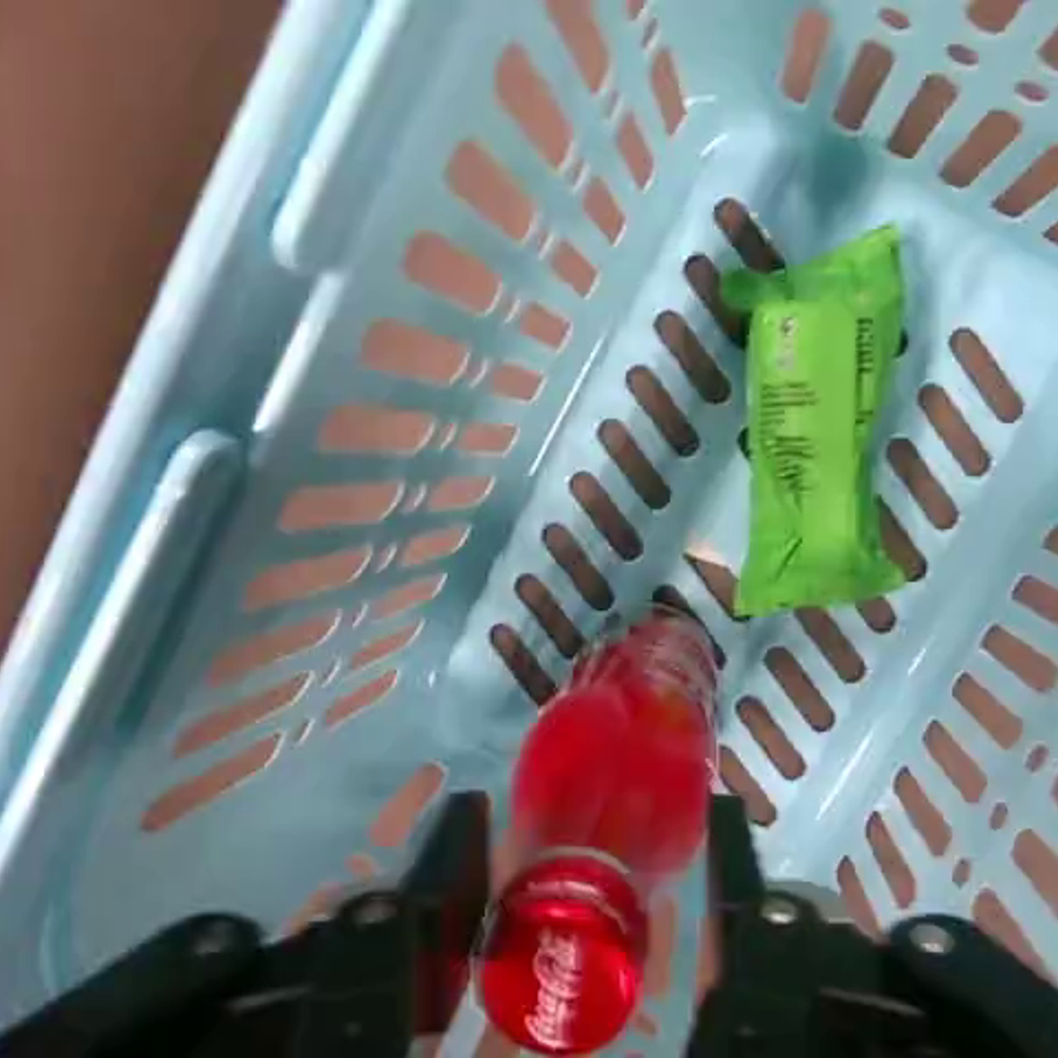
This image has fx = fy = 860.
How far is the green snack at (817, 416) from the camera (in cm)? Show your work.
True size ≈ 11.7 cm
Opposite edges: (813, 258), (823, 606)
Size in pixels = sqrt((823 - 813)^2 + (606 - 258)^2) = 348 px
Depth = focal length * true size / size in pixels = 860 * 11.7 / 348 = 28.9 cm
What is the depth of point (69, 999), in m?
0.09
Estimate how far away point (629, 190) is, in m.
0.27
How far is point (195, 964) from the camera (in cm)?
9.7
